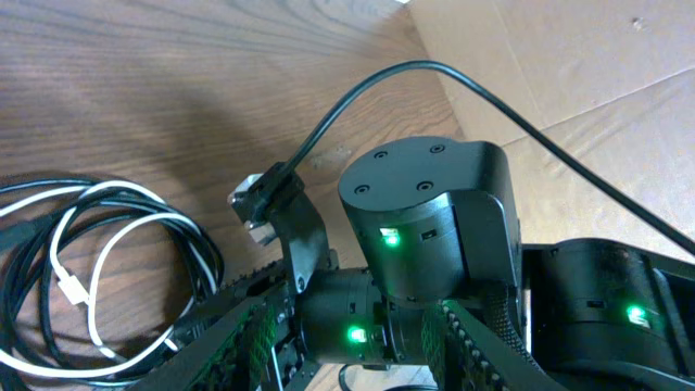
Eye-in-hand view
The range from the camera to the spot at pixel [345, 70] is 55.2 centimeters.
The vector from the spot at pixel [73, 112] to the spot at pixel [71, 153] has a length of 3.4 centimeters.
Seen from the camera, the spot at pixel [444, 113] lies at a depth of 80.0 centimeters.
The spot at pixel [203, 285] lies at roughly 28.4 centimeters from the camera.
